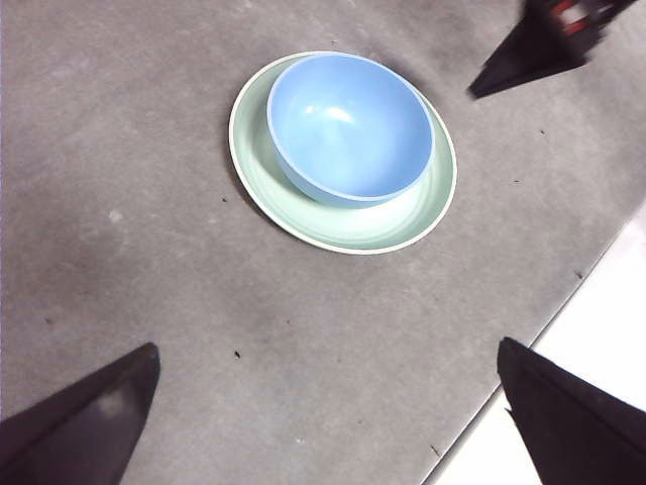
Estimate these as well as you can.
Input: Of the spot at (514, 372) and the blue bowl at (348, 125), which has the smaller depth? Use a full sentence.
Output: Looking at the spot at (514, 372) and the blue bowl at (348, 125), the camera sits closer to the spot at (514, 372).
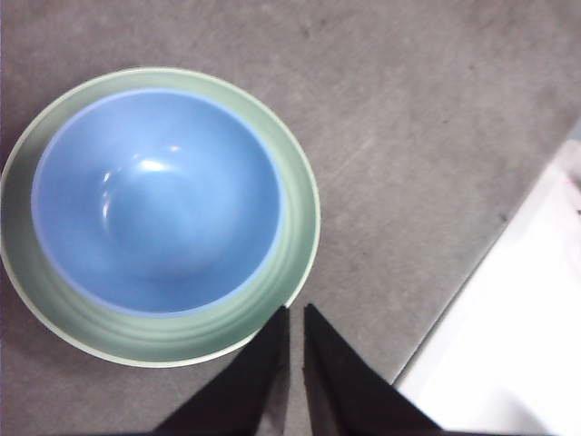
Input: Of the spot at (175, 315) and the bowl at (155, 201), which has the smaller depth? Use a full sentence.
Output: Looking at the spot at (175, 315) and the bowl at (155, 201), the camera sits closer to the spot at (175, 315).
